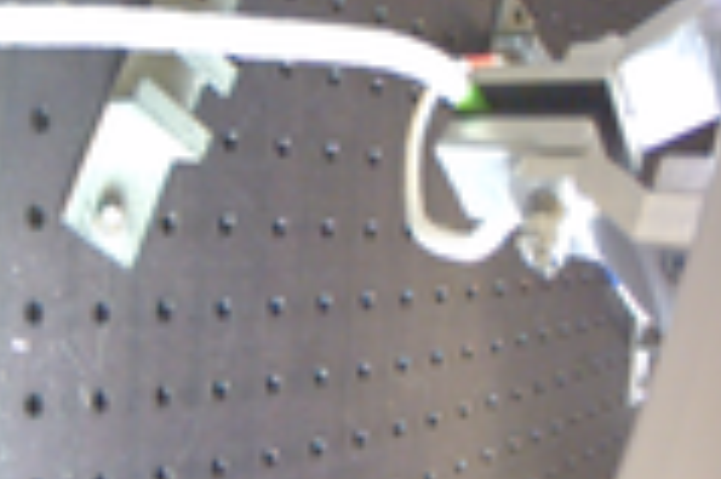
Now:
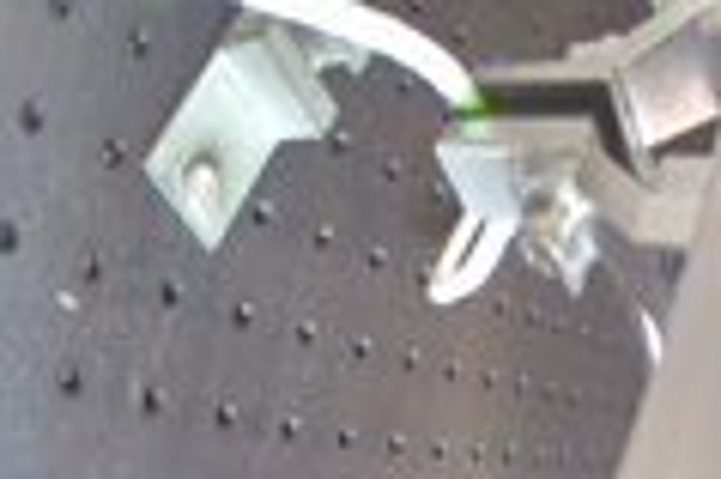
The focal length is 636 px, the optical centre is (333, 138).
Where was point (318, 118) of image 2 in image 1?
[194, 145]
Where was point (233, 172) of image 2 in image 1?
[136, 201]
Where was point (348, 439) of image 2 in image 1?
[275, 385]
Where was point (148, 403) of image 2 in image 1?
[97, 403]
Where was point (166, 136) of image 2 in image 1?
[75, 189]
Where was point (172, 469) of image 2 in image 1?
[126, 449]
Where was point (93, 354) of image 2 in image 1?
[47, 379]
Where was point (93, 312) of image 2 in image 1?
[41, 347]
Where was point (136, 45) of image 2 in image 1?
[39, 121]
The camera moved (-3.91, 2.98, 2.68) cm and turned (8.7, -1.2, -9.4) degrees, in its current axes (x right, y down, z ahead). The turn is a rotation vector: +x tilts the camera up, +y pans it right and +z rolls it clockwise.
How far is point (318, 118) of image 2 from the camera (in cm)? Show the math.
In image 1: (194, 145)
Lens distortion: small
With the camera's turn undone = (194, 145) rotated by (-8.7, 1.2, 9.4) degrees = (199, 220)
Disparity in x = 199 - 318 = -119 px
Pixels from centre = 199 - 333 = -134 px
Depth = (focal length · move right - pixels from centre · move ahead) / disparity = (636 · (-3.91) - (-134) · 2.68) / (-119) = (-2486.76 - (-359.12)) / (-119) = -2127.64 / (-119) = 17.9 cm
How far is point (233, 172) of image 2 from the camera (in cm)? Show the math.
In image 1: (136, 201)
Lens distortion: too large to triangulate
Estimated depth ≈ 18.8 cm
